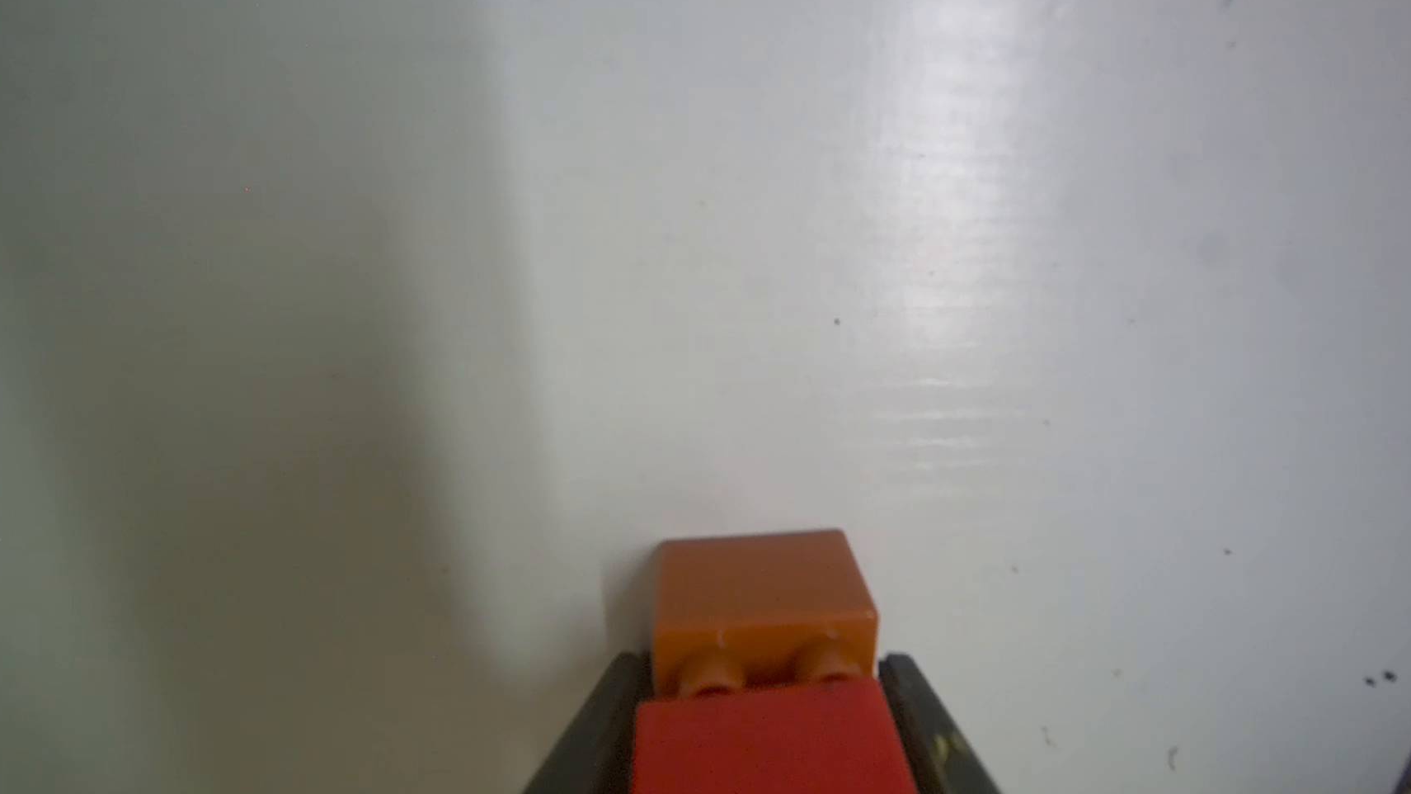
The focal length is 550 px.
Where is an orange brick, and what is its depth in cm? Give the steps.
Position in the image: (759, 596)
Edges: (654, 619), (873, 605)
Apparent span = √((873 - 654)² + (619 - 605)²) = 219 px
Real span ≈ 3.1 cm
Depth = focal length · real span / apparent span = 550 · 3.1 / 219 = 7.8 cm
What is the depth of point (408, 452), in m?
0.080
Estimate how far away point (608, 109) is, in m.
0.070
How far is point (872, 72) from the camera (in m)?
0.073
